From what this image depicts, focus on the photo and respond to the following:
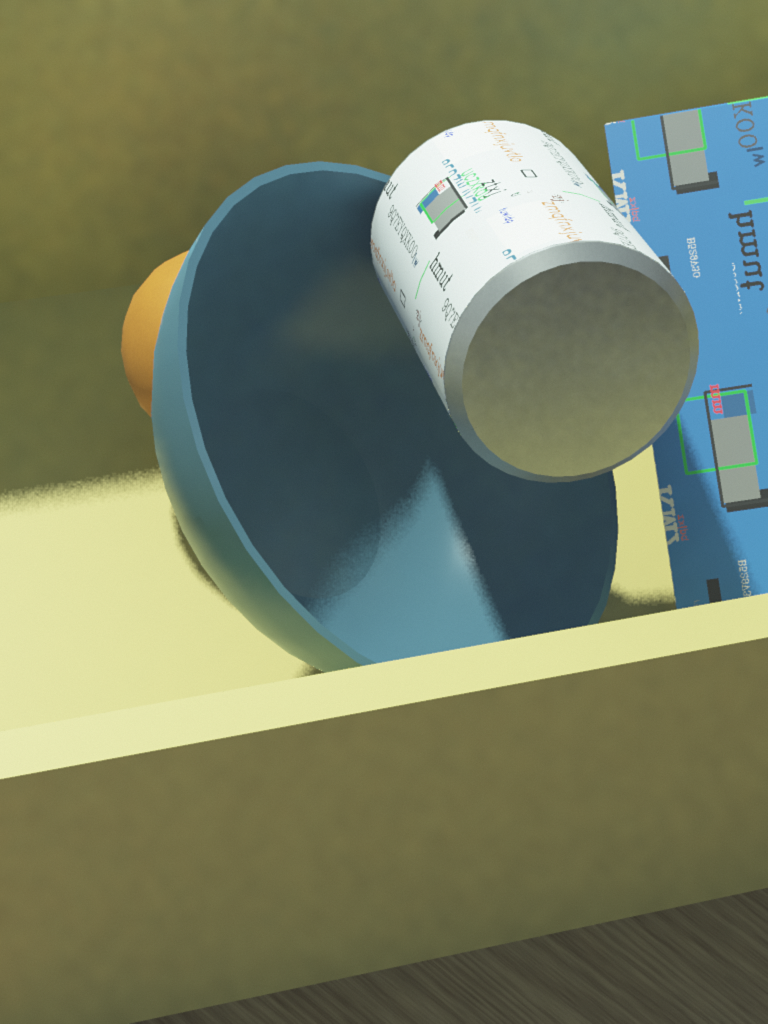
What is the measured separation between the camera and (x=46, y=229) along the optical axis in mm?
821

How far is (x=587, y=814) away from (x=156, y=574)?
19.9cm

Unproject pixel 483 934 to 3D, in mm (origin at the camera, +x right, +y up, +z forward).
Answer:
(31, -132, 711)

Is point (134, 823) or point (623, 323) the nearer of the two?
point (134, 823)

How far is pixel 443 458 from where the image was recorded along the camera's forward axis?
755 mm

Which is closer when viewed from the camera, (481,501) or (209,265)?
(209,265)

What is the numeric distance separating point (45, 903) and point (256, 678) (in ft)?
0.56

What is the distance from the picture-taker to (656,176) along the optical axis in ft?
2.44

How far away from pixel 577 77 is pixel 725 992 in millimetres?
332

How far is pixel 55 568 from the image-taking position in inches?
30.80

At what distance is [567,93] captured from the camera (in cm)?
83.5

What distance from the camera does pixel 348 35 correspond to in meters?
0.78

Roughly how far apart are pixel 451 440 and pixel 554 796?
0.16 m

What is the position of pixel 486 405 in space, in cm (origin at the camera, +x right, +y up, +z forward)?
(2.9, 3.0, 63.1)

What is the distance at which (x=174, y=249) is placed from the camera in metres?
0.85

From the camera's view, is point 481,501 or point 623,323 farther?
point 481,501

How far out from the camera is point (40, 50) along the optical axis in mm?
749

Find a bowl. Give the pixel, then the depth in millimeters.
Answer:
(347, 449), 744 millimeters
